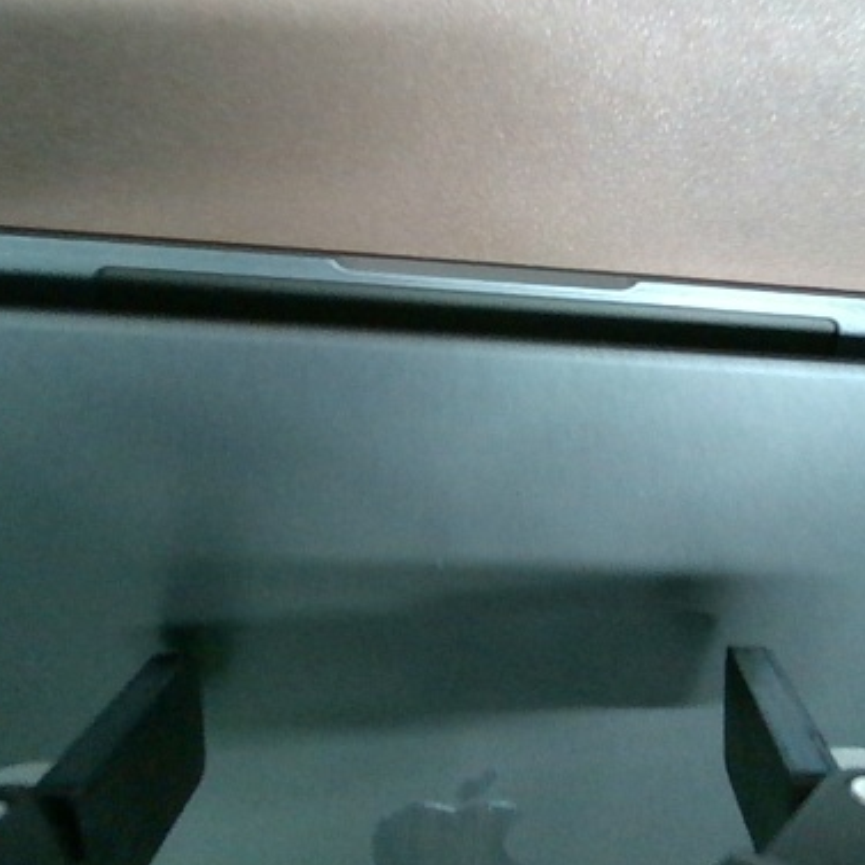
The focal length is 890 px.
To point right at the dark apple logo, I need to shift 2mm to the left and 36mm down.
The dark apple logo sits 172mm from the camera.
